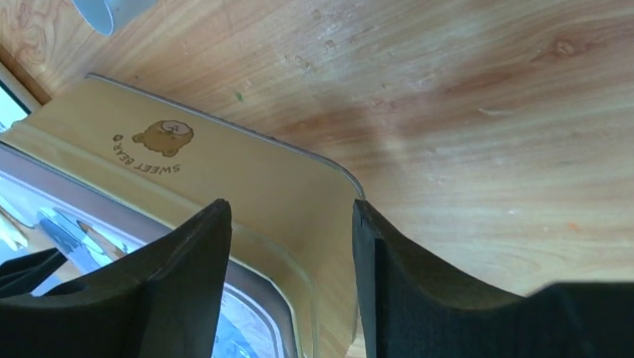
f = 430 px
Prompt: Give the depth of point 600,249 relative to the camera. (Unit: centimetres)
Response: Looks like 14.4 cm.

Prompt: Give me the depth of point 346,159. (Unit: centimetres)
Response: 17.7 cm, roughly.

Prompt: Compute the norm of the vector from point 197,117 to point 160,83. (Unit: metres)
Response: Best guess: 0.027 m.

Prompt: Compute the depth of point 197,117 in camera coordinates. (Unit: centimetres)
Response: 20.2 cm or so.

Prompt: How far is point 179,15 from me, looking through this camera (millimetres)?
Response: Roughly 167 mm from the viewpoint.

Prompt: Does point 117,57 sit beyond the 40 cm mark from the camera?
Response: no

